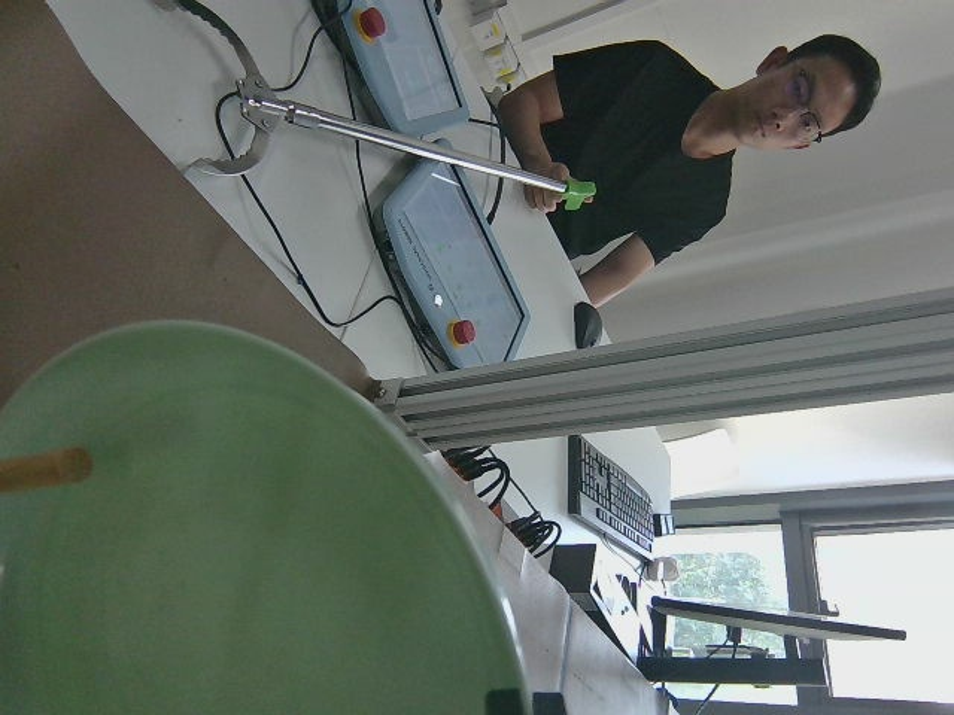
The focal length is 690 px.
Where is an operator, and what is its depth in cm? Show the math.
Location: (678, 142)
Opposite edges: (598, 46), (727, 203)
Apparent size = √((727 − 598)² + (203 − 46)²) = 203 px
Physical size ≈ 43.7 cm
Distance = focal length × physical size / apparent size = 690 × 43.7 / 203 = 148.5 cm
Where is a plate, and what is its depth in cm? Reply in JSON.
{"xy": [225, 538], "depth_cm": 20.2}
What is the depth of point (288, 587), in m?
0.196
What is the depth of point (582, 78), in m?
1.405
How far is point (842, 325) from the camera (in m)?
0.392
